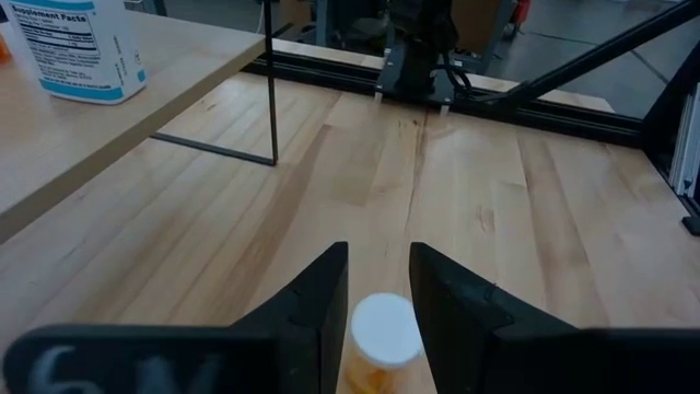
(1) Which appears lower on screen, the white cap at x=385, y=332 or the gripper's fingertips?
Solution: The white cap at x=385, y=332 is lower in the picture.
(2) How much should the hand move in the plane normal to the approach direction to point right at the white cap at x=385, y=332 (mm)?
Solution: You'd move 9 mm right and 86 mm down.
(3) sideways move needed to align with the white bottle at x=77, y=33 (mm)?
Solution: Roughly 154 mm left.
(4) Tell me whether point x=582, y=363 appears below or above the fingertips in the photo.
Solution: Point x=582, y=363 appears below the fingertips in the photo.
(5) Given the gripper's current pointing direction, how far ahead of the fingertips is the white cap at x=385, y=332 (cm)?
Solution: Estimated 7.0 cm.
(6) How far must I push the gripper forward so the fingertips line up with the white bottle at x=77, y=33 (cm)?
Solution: 10.5 cm along the approach axis.
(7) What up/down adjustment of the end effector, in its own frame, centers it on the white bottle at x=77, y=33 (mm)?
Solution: It's 75 mm up in the gripper's frame.
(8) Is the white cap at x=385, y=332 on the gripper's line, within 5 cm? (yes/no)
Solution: no
